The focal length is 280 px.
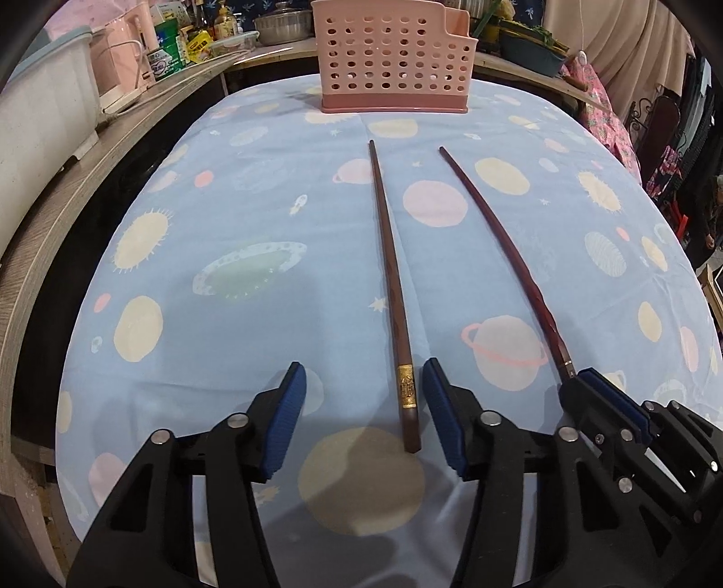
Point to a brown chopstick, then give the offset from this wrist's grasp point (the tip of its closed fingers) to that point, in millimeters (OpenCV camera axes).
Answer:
[391, 290], offset (15, -36, 15)

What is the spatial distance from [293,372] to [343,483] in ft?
0.178

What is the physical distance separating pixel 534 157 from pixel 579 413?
254mm

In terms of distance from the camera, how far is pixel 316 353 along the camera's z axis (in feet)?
0.429

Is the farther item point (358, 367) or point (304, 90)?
point (304, 90)

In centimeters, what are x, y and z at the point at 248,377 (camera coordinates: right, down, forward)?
(-5.6, 4.1, 12.4)

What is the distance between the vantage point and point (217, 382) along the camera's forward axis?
0.122 m

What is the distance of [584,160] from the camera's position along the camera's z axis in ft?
0.789

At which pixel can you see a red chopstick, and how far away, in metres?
(511, 253), 0.159 metres

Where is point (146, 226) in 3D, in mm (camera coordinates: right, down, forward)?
(-190, -59, 185)

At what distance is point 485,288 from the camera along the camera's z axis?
5.81 inches

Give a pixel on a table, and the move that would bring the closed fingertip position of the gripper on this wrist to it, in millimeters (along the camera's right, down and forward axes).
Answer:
(190, 281), offset (-110, -43, 23)

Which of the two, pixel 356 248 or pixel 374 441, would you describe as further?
pixel 356 248

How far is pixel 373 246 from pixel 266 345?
83 mm

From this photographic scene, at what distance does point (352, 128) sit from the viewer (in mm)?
246

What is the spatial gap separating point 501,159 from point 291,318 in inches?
9.22

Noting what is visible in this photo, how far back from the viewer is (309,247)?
0.165 metres

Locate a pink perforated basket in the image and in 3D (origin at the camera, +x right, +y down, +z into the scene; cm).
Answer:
[396, 54], at (3.6, -25.8, 21.7)

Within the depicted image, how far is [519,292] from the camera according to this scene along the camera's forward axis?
14.6cm

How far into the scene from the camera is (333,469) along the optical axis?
0.336ft

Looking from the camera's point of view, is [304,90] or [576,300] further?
[304,90]
